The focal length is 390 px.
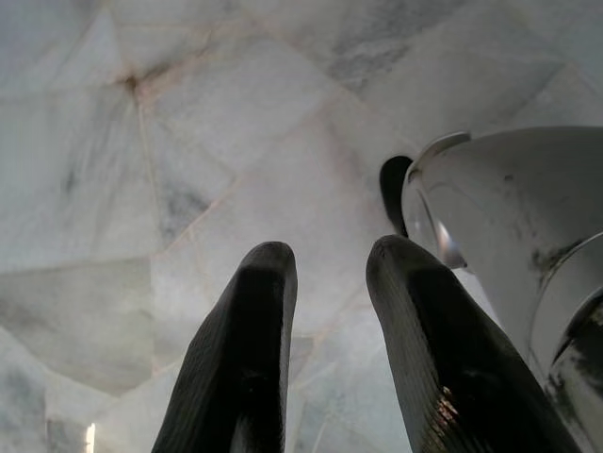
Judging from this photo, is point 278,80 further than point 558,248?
Yes

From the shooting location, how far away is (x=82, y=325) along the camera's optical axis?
0.74 m

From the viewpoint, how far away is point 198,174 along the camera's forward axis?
2.241ft

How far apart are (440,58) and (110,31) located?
58.1 centimetres

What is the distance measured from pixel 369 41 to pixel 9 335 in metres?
0.89

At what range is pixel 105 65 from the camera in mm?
692

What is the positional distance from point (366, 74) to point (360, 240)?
10.98 inches

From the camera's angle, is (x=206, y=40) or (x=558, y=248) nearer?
(x=558, y=248)

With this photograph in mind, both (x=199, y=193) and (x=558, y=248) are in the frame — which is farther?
(x=199, y=193)

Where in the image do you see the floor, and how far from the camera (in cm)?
(188, 141), 68.0 cm

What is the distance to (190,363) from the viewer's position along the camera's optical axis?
0.216ft

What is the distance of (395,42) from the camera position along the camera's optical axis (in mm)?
631

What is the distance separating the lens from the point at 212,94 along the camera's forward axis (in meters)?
0.67

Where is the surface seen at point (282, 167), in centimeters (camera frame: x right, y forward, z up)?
(-3.9, 66.5, 10.2)

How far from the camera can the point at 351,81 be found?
643 mm

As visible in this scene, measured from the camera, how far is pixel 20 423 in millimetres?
779

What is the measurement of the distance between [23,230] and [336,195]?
613mm

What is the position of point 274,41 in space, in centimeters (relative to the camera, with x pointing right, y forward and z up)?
(-5.1, 65.2, 31.4)
